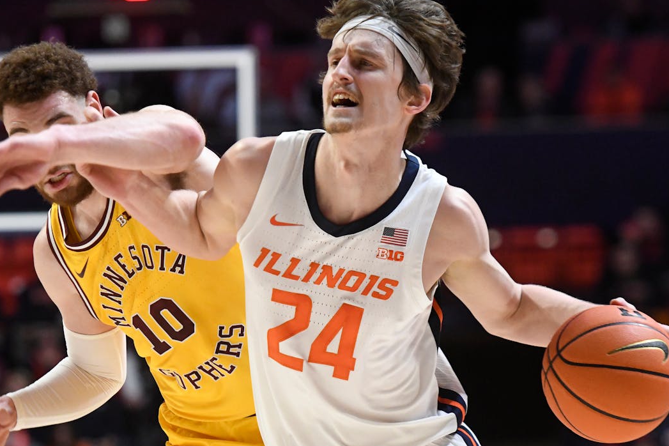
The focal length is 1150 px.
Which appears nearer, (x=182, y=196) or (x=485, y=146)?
(x=182, y=196)

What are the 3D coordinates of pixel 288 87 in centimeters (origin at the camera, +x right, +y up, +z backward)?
(-56, 166, -1415)

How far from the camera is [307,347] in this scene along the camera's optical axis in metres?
3.59

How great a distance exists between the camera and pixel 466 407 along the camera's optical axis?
154 inches

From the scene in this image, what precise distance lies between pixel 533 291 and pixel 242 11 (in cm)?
1468

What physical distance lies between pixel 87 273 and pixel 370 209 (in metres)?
1.17

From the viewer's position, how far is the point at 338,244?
3.61 metres

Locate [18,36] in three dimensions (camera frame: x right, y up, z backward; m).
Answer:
(-4.69, 2.78, -17.09)

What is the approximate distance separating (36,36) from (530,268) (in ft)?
25.4

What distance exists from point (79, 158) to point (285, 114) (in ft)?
35.1

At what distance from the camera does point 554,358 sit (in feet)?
12.6

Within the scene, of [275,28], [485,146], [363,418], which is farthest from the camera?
[275,28]

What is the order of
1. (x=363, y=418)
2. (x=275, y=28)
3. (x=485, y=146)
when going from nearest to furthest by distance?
(x=363, y=418) → (x=485, y=146) → (x=275, y=28)

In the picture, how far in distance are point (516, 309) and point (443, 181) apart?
495 millimetres

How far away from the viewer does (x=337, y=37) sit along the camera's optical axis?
3720mm

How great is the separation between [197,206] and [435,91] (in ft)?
2.88

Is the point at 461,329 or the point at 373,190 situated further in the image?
the point at 461,329

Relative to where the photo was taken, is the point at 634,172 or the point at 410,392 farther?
the point at 634,172

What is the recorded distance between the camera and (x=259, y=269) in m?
3.66

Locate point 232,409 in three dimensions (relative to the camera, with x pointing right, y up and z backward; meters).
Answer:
(-0.38, -0.69, -4.25)

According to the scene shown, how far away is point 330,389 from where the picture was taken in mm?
3595

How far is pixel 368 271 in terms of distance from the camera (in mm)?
3573

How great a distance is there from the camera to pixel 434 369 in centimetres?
379
